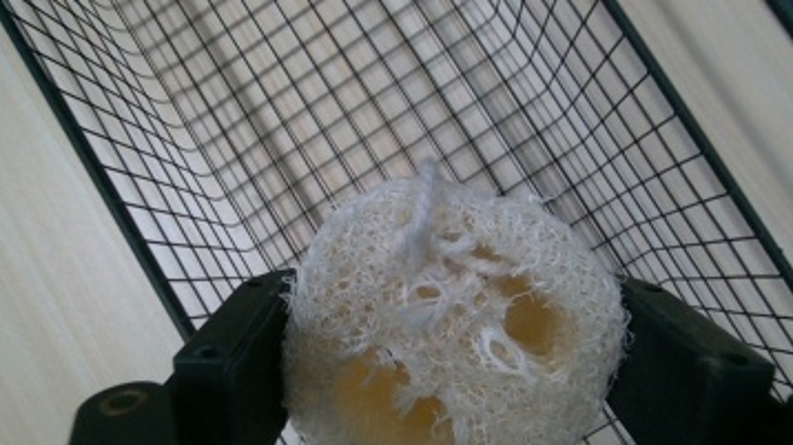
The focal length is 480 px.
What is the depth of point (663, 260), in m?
0.20
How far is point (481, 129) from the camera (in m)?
0.20
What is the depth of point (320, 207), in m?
0.21
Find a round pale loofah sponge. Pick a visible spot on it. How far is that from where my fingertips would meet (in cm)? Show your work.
Where the fingertips would meet: pixel (435, 302), depth ≈ 11.2 cm
Round pale loofah sponge: pixel (459, 319), depth ≈ 7.0 cm
Forward = object depth - fingertip depth = 7.0 - 11.2 = -4.2 cm
Right of the fingertips ≈ 0.0 cm
Down from the fingertips ≈ -0.1 cm
Total distance = √(forward² + right² + down²) = √((-4.2)² + 0.0² + (-0.1)²) = 4.2 cm
